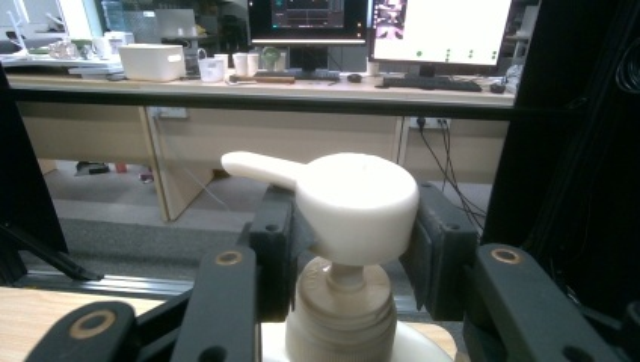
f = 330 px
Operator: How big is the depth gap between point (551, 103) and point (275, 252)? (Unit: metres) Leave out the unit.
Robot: 0.889
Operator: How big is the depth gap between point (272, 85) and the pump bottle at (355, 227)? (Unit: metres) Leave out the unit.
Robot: 1.439
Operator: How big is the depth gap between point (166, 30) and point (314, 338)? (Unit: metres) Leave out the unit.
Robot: 4.560
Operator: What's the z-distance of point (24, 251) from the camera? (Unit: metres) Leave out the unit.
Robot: 1.308
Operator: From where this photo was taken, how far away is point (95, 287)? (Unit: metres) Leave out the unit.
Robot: 1.295
